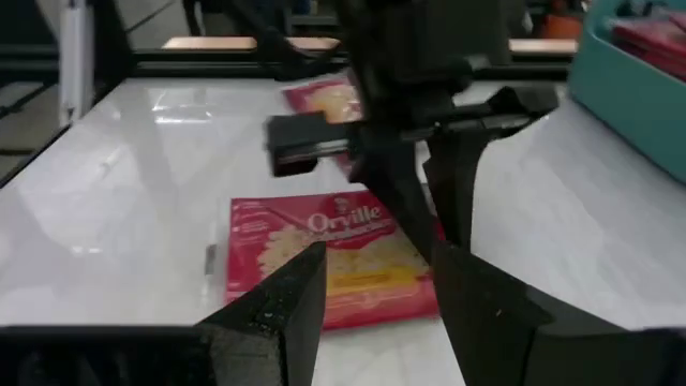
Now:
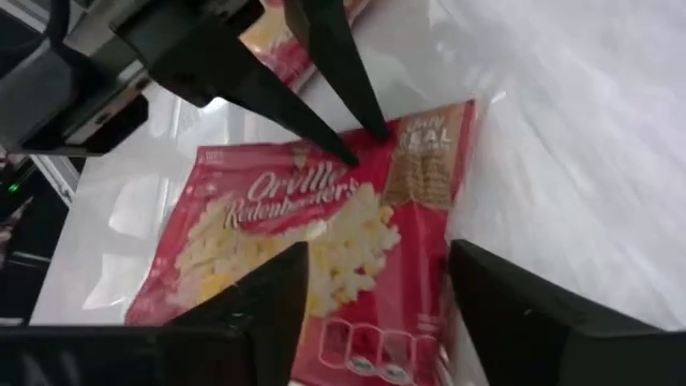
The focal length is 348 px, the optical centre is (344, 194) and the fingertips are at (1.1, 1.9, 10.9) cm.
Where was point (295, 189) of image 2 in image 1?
[349, 222]
